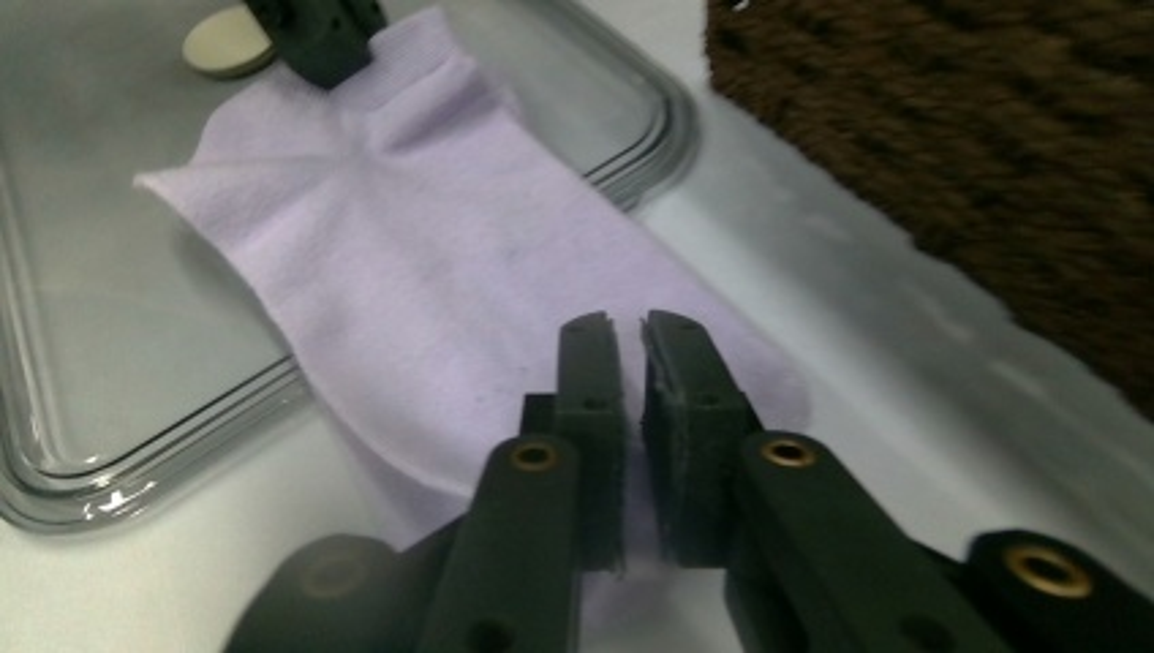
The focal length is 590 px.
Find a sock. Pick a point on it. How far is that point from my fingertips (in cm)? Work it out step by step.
Where the fingertips would meet: pixel (622, 359), depth: about 11.2 cm
Sock: pixel (447, 257), depth: about 12.3 cm
Forward = object depth - fingertip depth = 12.3 - 11.2 = 1.1 cm
Right of the fingertips: about -3.5 cm
Down from the fingertips: about -2.1 cm
Total distance = sqrt(forward^2 + right^2 + down^2) = sqrt(1.1^2 + (-3.5)^2 + (-2.1)^2) = 4.2 cm
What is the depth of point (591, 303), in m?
0.11
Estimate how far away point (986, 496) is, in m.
0.12
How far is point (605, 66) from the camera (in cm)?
18.9
